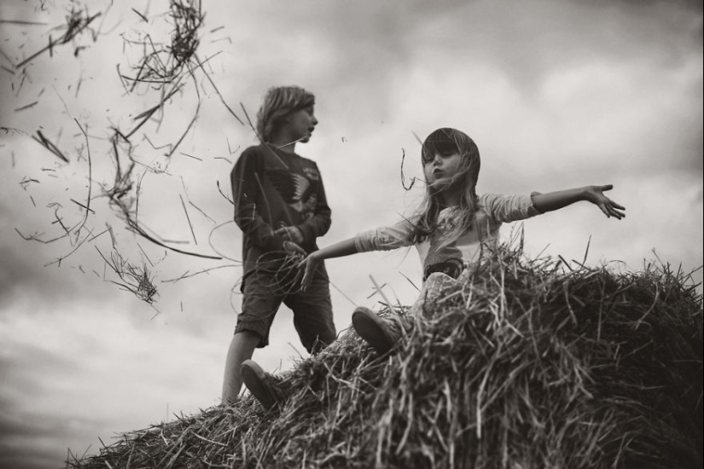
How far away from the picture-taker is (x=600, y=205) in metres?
2.34

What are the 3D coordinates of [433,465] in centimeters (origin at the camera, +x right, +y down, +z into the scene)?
(21, 58, 156)

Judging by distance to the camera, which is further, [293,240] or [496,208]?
[293,240]

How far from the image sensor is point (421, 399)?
5.54 feet

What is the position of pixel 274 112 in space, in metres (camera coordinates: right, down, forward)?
(-0.47, -0.73, 3.71)

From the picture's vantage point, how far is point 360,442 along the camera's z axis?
1729 millimetres

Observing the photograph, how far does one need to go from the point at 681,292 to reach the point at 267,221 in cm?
212

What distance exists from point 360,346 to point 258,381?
1.31 ft

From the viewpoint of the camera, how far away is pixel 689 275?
223 cm

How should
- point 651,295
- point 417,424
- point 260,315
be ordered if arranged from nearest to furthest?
point 417,424 → point 651,295 → point 260,315

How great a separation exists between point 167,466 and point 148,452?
0.24 metres

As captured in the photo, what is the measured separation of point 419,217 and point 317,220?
0.76 m

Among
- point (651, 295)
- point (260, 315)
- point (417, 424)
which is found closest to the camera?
point (417, 424)

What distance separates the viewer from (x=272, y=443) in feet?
6.72

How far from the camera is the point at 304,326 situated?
3.51 metres

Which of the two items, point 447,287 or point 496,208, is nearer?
point 447,287

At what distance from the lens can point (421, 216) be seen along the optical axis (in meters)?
3.09

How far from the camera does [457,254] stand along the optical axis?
287 cm

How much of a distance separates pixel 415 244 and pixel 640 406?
1.46m

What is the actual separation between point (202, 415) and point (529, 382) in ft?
5.01

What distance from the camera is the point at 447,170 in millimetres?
3059

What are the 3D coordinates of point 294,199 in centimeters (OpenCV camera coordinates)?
(-34, -21, 364)

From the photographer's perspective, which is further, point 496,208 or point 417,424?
point 496,208
